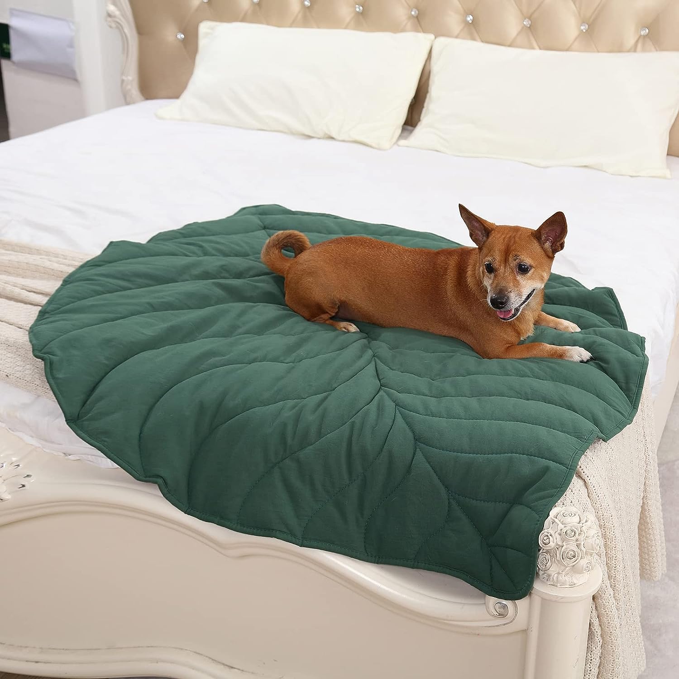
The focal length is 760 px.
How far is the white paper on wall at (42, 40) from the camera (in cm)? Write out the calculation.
Edge pixels: (11, 10), (76, 79)
Actual size ≈ 41.7 cm
Size in the image = sqrt((76 - 11)^2 + (79 - 10)^2) = 95 px
Depth = focal length * actual size / size in the image = 760 * 41.7 / 95 = 333.6 cm
